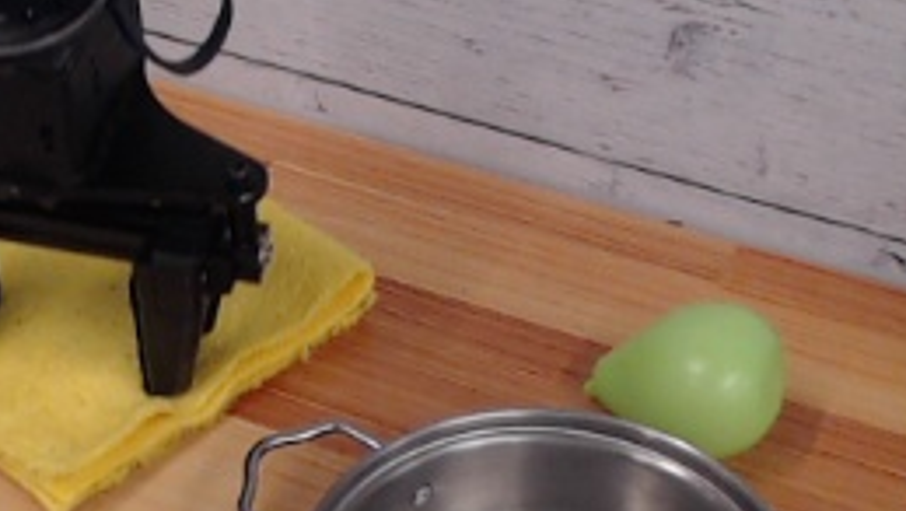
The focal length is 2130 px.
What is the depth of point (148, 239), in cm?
47.2
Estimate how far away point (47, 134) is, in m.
0.447
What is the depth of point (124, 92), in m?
0.474
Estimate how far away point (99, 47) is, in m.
0.451
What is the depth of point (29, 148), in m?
0.452
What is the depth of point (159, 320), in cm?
48.1
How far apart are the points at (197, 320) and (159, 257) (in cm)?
2.0
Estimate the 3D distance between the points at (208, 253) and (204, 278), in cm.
0.5
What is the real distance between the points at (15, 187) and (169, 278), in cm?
3.9
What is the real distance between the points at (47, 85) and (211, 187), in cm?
4.3
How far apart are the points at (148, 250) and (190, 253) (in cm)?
1.1
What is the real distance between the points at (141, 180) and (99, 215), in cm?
2.3
